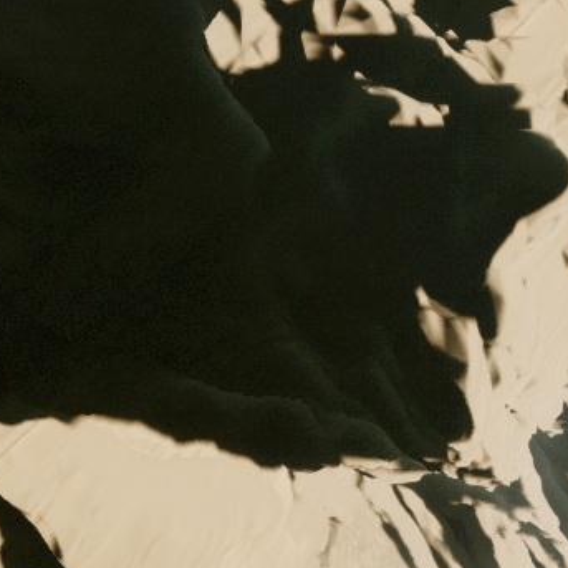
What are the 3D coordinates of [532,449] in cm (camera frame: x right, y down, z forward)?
(2920, 1943, 6002)

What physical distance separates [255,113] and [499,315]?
7590 millimetres

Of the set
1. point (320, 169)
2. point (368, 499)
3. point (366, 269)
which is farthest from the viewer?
point (368, 499)

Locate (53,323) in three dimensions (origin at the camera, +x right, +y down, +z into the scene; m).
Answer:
(-6.51, 1.14, 15.60)

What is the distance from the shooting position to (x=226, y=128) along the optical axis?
1647cm

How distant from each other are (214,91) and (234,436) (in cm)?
1984

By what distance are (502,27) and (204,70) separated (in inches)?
356

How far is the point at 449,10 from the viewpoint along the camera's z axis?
16.4 m

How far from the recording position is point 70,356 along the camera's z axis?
54.2ft

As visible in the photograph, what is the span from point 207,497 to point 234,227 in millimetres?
17168

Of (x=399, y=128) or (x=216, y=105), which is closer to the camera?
(x=399, y=128)

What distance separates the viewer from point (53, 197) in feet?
53.2

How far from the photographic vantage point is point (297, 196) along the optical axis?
516 inches

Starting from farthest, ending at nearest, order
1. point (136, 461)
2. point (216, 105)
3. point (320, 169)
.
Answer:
point (136, 461) → point (216, 105) → point (320, 169)

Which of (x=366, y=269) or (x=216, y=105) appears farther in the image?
(x=216, y=105)

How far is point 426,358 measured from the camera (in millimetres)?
10395

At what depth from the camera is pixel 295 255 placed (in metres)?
12.1

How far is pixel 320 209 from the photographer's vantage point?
12.9 metres

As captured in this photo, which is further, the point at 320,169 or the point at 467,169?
the point at 320,169

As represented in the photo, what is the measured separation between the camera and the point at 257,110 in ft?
43.9

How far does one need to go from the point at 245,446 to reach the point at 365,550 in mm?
13157

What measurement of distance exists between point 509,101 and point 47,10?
13533 mm

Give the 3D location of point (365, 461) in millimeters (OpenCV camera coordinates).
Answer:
(4371, 9424, 27815)
